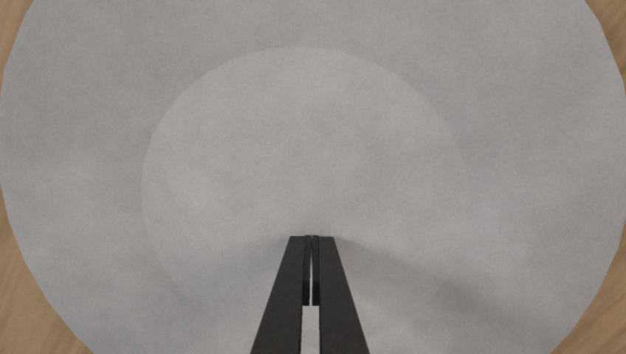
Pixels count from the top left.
Compute the norm of the vector from the plate at x=320, y=139 to the spot at x=582, y=219.
a) 0.16 m
b) 0.10 m
c) 0.25 m
d) 0.06 m
-> b) 0.10 m
Find the depth of the plate at x=320, y=139.
a) 0.13 m
b) 0.08 m
-> a) 0.13 m
I'm trying to figure out if the spot at x=414, y=42 or the spot at x=25, y=349 is closer to the camera. Which?
a) the spot at x=25, y=349
b) the spot at x=414, y=42
-> b) the spot at x=414, y=42
Estimate depth: the spot at x=29, y=285.
a) 0.17 m
b) 0.30 m
-> a) 0.17 m
Please report the distance between the lens and the spot at x=582, y=219.
a) 0.03 m
b) 0.06 m
c) 0.13 m
d) 0.01 m
-> c) 0.13 m
Is it more than 0.3 m from the camera to the spot at x=328, y=123?
a) No
b) Yes
-> a) No
How far into the scene is the spot at x=392, y=276, counting from the camera?
a) 0.04 m
b) 0.08 m
c) 0.15 m
d) 0.02 m
-> c) 0.15 m
